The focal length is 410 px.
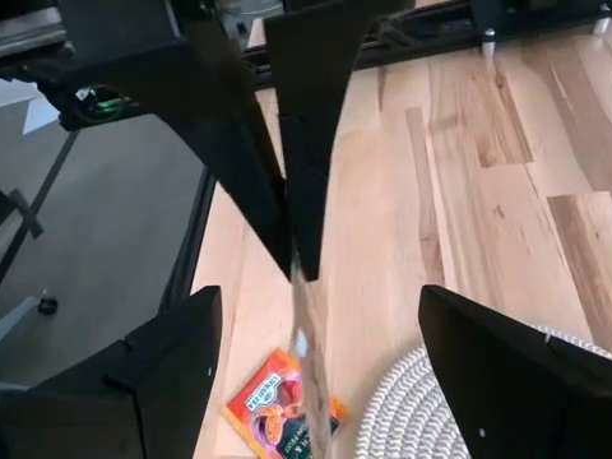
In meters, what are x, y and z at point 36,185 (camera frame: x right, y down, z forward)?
(-1.373, -0.224, 2.024)

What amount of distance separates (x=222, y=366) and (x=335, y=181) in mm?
205

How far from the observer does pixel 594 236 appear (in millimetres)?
317

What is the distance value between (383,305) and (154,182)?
1633 millimetres

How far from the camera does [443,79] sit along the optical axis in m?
0.457

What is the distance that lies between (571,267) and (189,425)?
316mm

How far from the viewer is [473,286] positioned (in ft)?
1.048

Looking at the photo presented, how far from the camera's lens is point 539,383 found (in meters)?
0.065

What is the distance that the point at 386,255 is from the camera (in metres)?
0.353

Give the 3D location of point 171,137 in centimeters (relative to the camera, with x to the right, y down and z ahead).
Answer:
(-64.0, -43.9, 192.7)

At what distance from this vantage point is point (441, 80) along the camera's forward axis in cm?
45.6

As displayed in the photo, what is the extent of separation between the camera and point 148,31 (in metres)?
0.083

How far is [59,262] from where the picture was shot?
165.6 centimetres

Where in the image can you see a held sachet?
(302, 334)

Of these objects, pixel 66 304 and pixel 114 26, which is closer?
pixel 114 26

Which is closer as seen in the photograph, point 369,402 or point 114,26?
point 114,26

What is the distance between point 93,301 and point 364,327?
144.0 cm

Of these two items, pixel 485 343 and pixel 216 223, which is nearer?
pixel 485 343
